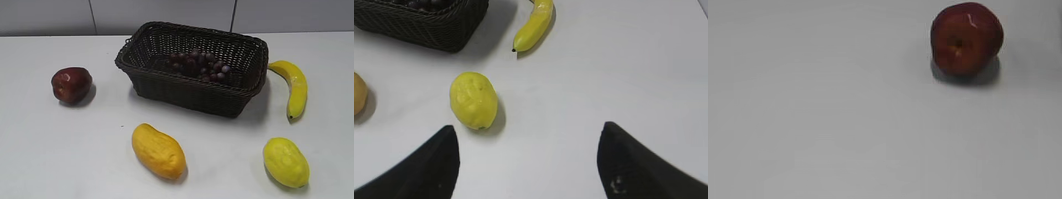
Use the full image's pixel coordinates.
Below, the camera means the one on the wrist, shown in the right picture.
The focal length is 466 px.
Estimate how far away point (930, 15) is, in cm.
56.7
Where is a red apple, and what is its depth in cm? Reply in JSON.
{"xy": [967, 39], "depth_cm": 45.8}
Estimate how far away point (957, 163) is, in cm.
42.5
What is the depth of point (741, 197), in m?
0.41
